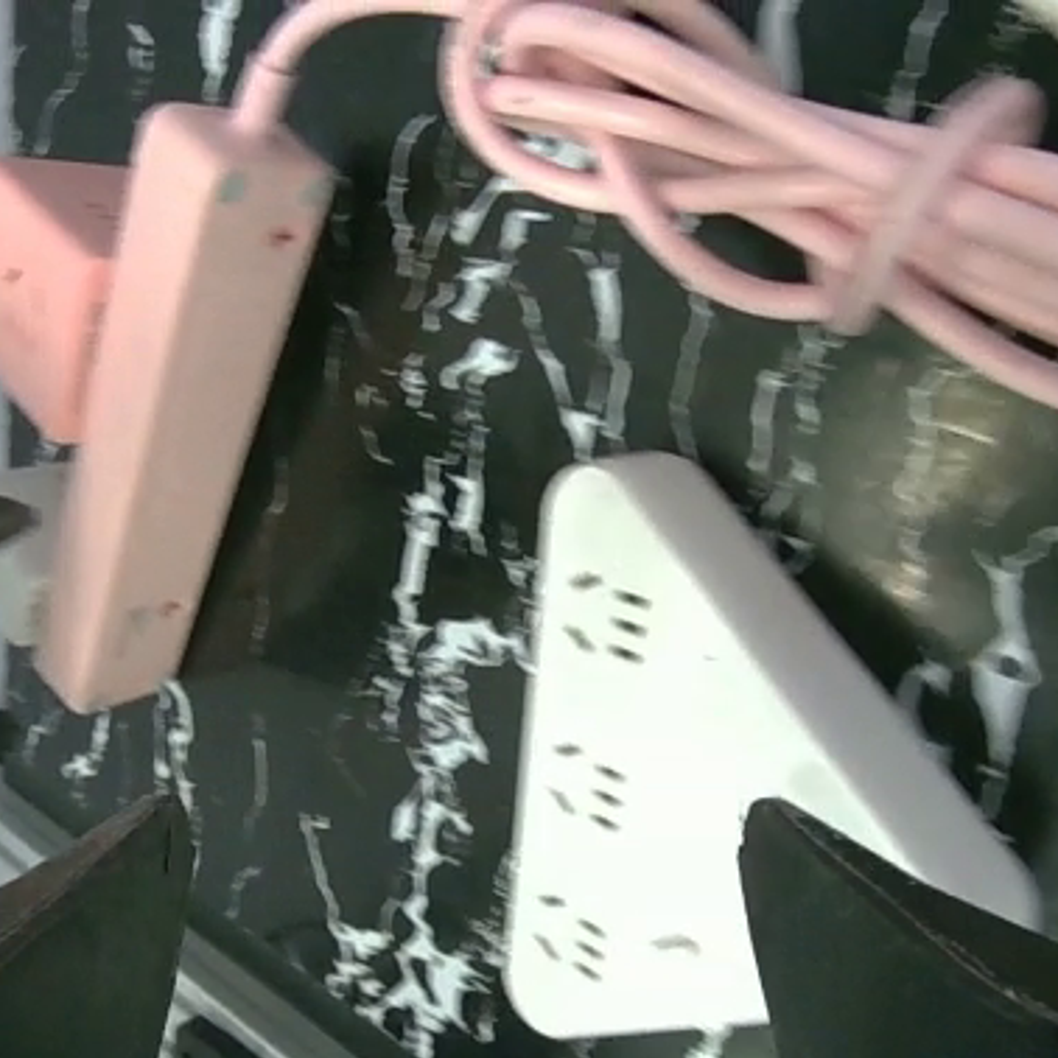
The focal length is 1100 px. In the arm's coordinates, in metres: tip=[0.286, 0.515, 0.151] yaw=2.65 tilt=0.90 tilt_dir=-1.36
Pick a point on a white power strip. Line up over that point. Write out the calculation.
White power strip: pixel (695, 692)
Where the gripper would land: (763, 697)
Gap right in the image ≈ -0.016 m
Gap up in the image ≈ -0.002 m
Image right, in the arm's axes = (cos(yaw), sin(yaw)) = (cos(2.65), sin(2.65)) = (-0.882, 0.472)
Image up, in the arm's axes = (-sin(yaw), cos(yaw)) = (-0.472, -0.882)
Move = gap right * image right + gap up * image up = -0.016 * (-0.882, 0.472) + (-0.002) * (-0.472, -0.882) = (0.015, -0.006) m
New position = tip + move = (0.286, 0.515) + (0.015, -0.006) = (0.301, 0.509) m
Length of the move = sqrt(0.015^2 + (-0.006)^2) = 0.016 m
Lined up before the move (within 0.02 m)? 0.016 < 0.02, so yes
